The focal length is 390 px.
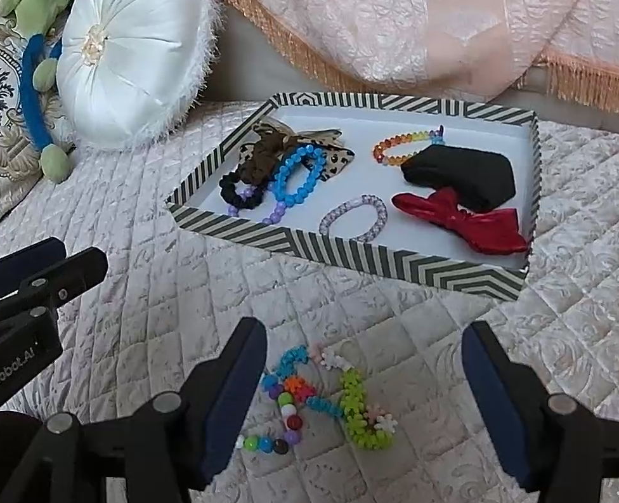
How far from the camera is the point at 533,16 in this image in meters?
0.30

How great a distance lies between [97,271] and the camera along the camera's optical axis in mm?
178

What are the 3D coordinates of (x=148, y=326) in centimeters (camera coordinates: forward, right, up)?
(31.1, -14.0, -6.6)

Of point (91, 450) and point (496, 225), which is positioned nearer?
point (91, 450)

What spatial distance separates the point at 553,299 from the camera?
0.24 m

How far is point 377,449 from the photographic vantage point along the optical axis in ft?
0.67

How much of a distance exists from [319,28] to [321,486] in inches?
18.09

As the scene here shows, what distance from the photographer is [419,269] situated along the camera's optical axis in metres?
0.27

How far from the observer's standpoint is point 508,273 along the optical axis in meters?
0.23

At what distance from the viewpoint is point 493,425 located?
0.08 meters

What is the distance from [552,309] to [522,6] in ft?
1.02

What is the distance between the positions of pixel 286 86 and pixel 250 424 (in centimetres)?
52.3

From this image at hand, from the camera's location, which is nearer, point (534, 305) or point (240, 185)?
point (534, 305)

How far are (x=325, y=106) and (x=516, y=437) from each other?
45.9 centimetres

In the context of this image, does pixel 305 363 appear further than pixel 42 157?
No

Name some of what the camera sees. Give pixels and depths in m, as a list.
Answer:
- tray (353, 261): 0.293 m

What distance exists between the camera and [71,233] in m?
0.45

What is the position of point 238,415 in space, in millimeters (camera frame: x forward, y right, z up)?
(91, -19, -41)
